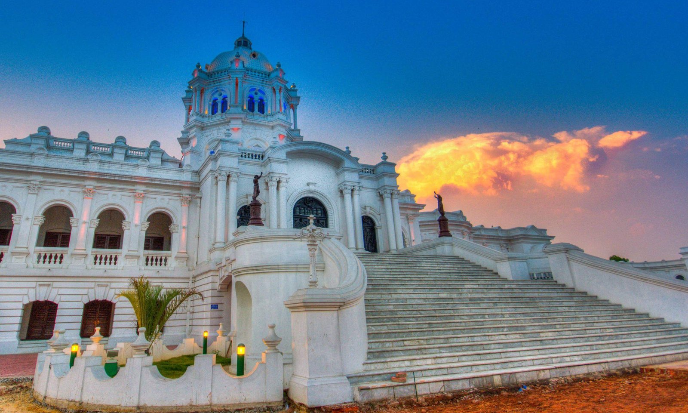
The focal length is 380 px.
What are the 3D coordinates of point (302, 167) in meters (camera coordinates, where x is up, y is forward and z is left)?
(2.25, 21.94, 2.42)

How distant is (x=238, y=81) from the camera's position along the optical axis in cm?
3262

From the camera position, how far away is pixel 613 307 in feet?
41.2

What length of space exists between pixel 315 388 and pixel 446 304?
5669 mm

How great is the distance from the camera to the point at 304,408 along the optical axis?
6684 millimetres

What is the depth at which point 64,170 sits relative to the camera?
1997 centimetres

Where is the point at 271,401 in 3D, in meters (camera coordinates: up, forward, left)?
(-3.53, 6.88, 1.31)

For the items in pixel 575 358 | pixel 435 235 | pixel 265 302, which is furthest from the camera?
pixel 435 235

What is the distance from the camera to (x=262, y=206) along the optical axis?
20.6 metres

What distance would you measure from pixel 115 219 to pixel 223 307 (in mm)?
11607

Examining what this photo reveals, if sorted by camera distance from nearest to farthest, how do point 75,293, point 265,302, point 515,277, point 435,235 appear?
point 265,302 → point 515,277 → point 75,293 → point 435,235

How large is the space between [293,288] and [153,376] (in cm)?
493

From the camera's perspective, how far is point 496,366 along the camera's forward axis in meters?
8.07

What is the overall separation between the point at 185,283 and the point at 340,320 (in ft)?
50.5

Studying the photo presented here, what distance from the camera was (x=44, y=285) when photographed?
60.1 feet

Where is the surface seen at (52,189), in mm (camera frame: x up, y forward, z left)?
(872, 19984, 15337)

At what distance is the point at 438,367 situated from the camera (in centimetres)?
775

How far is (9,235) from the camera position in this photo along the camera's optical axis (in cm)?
2145

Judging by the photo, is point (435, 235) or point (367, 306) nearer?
point (367, 306)

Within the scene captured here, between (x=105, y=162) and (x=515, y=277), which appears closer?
(x=515, y=277)

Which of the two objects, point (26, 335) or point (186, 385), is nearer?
point (186, 385)

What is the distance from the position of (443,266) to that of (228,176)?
39.0 ft

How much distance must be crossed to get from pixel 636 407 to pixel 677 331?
7.31 meters
